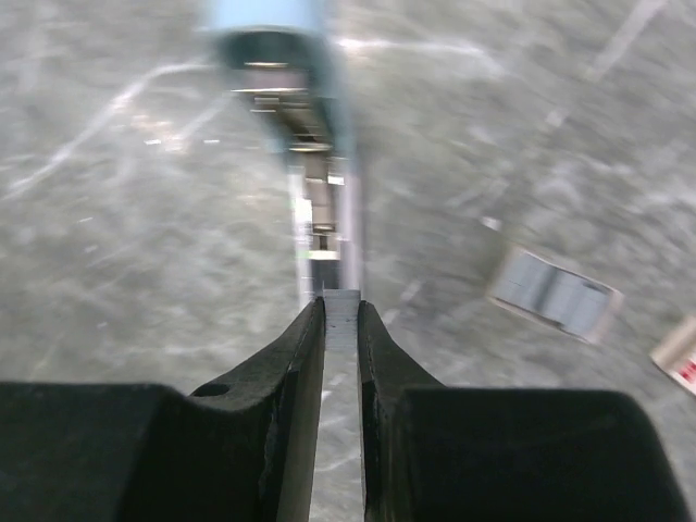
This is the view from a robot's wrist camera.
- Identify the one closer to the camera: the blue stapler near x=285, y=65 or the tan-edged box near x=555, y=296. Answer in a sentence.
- That's the blue stapler.
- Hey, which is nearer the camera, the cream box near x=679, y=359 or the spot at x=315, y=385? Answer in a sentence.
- It's the spot at x=315, y=385.
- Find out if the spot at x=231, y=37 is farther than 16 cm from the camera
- no
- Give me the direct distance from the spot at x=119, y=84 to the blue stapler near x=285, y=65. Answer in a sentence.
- My estimate is 14.5 cm.
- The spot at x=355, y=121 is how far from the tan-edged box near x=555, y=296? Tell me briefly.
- 12.9 cm or so.
